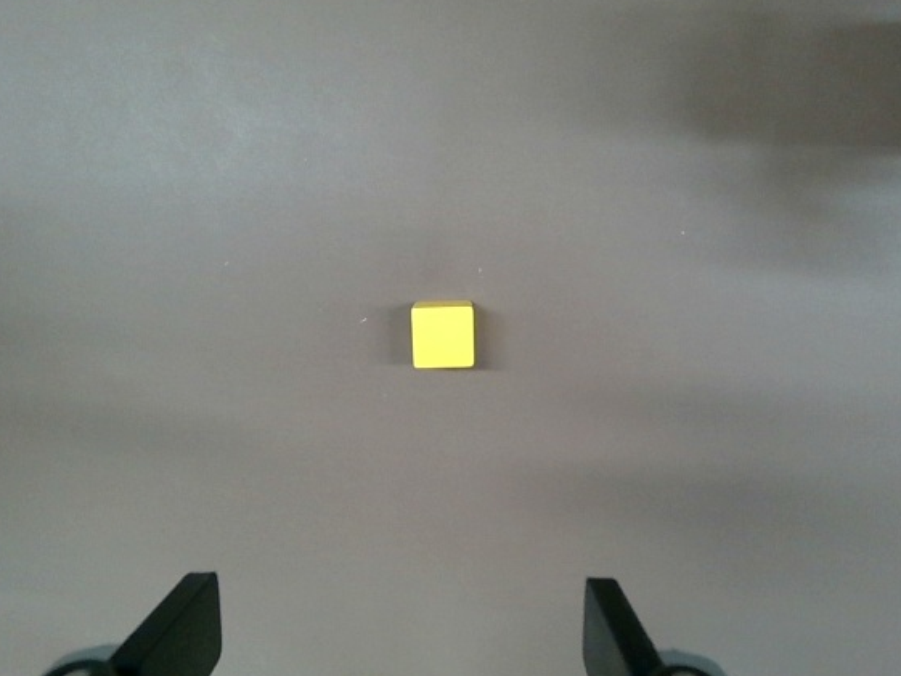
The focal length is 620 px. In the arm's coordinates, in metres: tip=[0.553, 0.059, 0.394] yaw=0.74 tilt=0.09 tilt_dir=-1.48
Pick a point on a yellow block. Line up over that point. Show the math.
Yellow block: pixel (442, 323)
Where the gripper would land: (453, 361)
Gap right in the picture ≈ -0.009 m
Gap up in the picture ≈ 0.031 m
Picture right, in the arm's axes = (cos(yaw), sin(yaw)) = (cos(0.74), sin(0.74)) = (0.738, 0.674)
Picture up, in the arm's axes = (-sin(yaw), cos(yaw)) = (-0.674, 0.738)
Move = gap right × picture right + gap up × picture up = -0.009 × (0.738, 0.674) + 0.031 × (-0.674, 0.738) = (-0.028, 0.017) m
New position = tip + move = (0.553, 0.059) + (-0.028, 0.017) = (0.525, 0.076) m
Distance to move = √((-0.028)² + 0.017²) = 0.033 m
Already lined up (within 0.02 m)? 0.033 ≥ 0.02, so no
